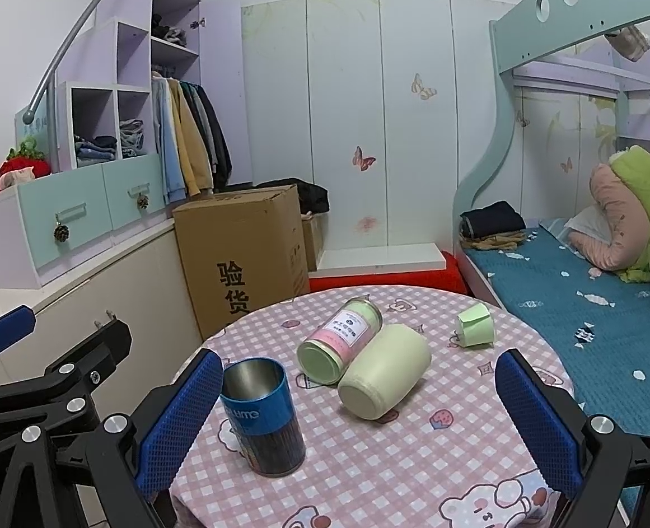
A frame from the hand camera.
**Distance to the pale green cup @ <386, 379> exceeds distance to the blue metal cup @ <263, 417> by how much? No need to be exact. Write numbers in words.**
Eight centimetres.

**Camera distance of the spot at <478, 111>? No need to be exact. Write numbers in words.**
One hundred sixty centimetres.

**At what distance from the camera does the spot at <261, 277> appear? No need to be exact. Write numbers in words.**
One hundred thirty centimetres.

